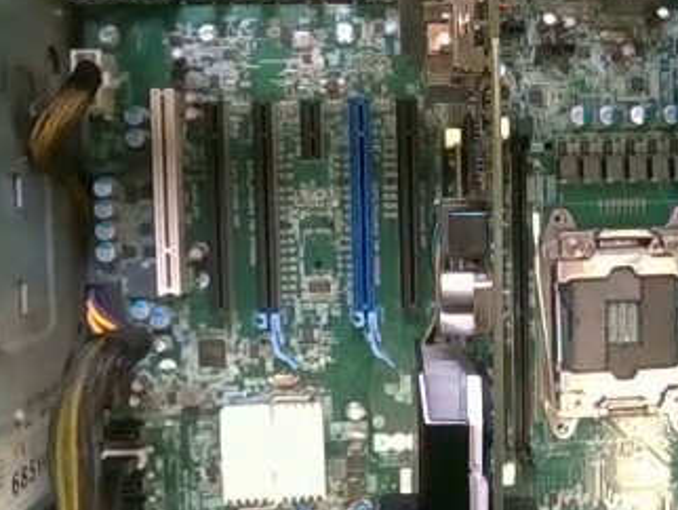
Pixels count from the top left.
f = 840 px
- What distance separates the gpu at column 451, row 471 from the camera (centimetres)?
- 14.4 cm
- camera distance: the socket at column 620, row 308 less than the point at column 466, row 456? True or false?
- false
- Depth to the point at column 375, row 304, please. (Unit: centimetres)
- 36.2 cm
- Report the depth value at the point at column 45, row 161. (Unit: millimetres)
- 306 mm
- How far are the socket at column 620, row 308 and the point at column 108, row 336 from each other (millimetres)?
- 215 mm
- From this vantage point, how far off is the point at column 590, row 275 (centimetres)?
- 35.7 cm
